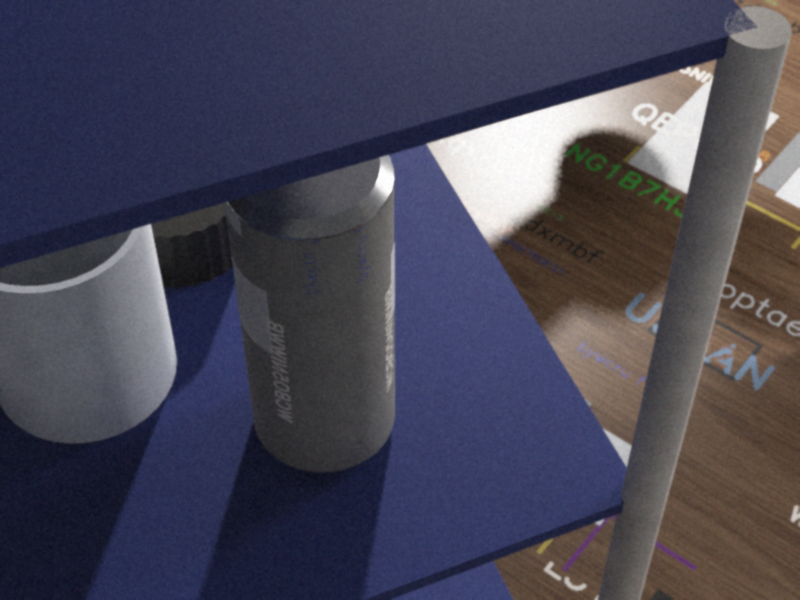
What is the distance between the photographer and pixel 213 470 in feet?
1.715

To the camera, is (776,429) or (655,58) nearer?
(655,58)

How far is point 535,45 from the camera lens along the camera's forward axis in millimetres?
347

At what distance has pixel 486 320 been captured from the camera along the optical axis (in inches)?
22.39

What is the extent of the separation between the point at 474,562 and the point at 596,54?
219mm

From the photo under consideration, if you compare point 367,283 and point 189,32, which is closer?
point 189,32

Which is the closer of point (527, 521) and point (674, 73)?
point (527, 521)

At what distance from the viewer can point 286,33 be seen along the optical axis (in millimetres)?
350

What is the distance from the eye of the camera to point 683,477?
0.783 meters

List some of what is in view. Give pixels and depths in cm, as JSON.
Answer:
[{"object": "can", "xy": [319, 314], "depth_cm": 44.8}]

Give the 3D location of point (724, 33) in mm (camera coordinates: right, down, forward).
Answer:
(80, -66, 350)

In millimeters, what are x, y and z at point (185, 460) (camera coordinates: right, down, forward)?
(-79, 59, 526)

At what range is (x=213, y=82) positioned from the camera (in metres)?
0.338

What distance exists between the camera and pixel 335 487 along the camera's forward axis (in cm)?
51.8

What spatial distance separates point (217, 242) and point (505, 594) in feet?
0.881

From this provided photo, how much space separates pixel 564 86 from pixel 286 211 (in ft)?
0.372

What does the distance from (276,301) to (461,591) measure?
1.078ft

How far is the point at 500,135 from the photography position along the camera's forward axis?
0.959 metres
